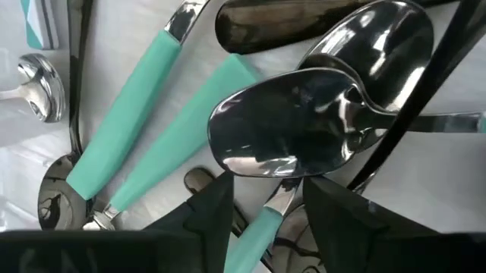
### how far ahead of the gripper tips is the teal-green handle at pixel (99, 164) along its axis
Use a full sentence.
Moving straight along its axis, the tool tip reaches the level of the teal-green handle at pixel (99, 164) after 14mm.

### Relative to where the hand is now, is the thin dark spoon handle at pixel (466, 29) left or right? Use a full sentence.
With respect to the fingers, the thin dark spoon handle at pixel (466, 29) is located on the right.

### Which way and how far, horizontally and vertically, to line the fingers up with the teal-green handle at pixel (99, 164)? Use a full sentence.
The gripper is lined up with the teal-green handle at pixel (99, 164) once it moves 84mm to the left and 0mm up.

